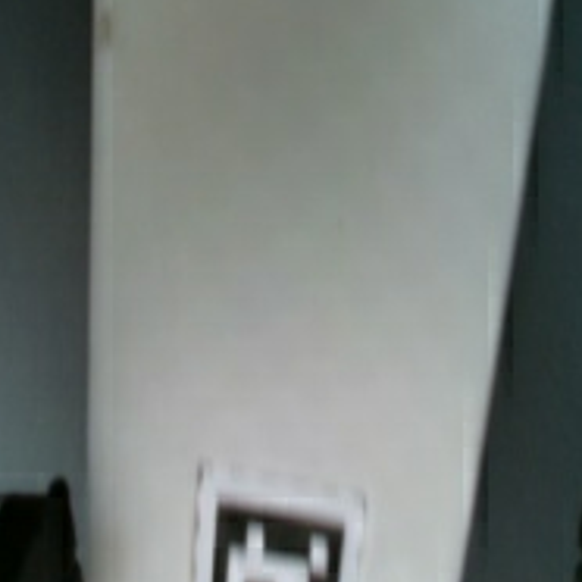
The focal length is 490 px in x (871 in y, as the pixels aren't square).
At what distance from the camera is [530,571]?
0.117 meters

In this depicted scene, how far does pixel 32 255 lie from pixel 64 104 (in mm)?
19

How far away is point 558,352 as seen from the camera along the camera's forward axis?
0.106 metres

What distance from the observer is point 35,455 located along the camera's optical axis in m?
0.109

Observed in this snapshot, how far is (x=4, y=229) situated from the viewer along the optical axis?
10.0cm

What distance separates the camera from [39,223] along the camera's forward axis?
3.93 inches

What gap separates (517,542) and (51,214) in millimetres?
109

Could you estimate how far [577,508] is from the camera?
114mm

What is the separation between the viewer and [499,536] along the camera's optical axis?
0.115 metres

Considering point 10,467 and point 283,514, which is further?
point 10,467

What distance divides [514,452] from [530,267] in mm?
24

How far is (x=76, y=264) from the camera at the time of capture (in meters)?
0.102

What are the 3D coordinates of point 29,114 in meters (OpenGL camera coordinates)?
(-0.050, 0.019, -0.096)

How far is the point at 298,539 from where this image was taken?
86 millimetres

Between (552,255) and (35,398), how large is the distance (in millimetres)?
110

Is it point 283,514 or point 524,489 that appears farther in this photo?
point 524,489

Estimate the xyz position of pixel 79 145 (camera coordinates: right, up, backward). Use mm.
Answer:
(-41, 16, -97)

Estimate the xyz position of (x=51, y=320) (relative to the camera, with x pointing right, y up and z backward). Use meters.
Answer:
(-0.050, -0.003, -0.104)

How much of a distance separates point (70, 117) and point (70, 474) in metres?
0.044
